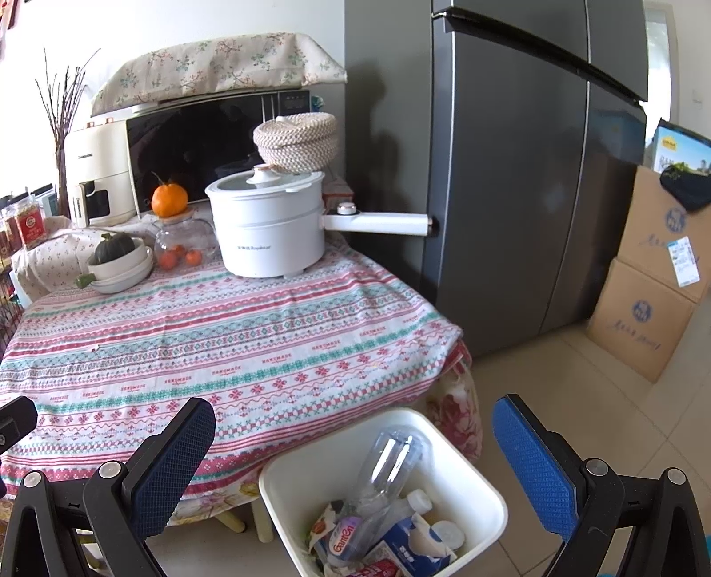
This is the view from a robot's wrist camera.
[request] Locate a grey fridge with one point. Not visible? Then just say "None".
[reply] (x=533, y=178)
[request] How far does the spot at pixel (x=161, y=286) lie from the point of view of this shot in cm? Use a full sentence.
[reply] The z-distance from the camera to the spot at pixel (x=161, y=286) is 61 cm.
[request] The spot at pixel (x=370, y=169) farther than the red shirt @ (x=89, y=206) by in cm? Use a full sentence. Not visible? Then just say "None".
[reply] None
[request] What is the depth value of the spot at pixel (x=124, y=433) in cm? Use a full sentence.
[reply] The range from the camera to the spot at pixel (x=124, y=433) is 30 cm.
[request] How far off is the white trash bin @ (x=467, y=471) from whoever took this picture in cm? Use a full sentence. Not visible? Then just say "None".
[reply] The distance from the camera to the white trash bin @ (x=467, y=471) is 34 cm.
